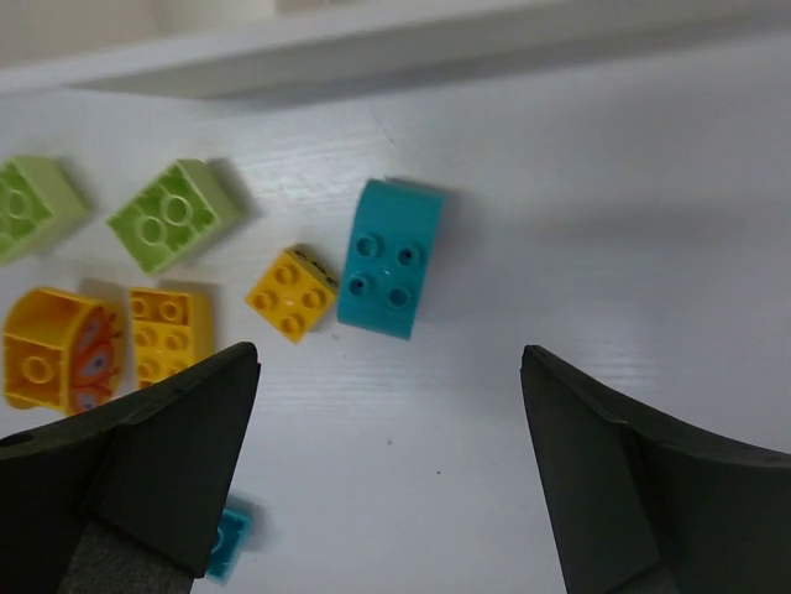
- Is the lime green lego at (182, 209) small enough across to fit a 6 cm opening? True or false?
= True
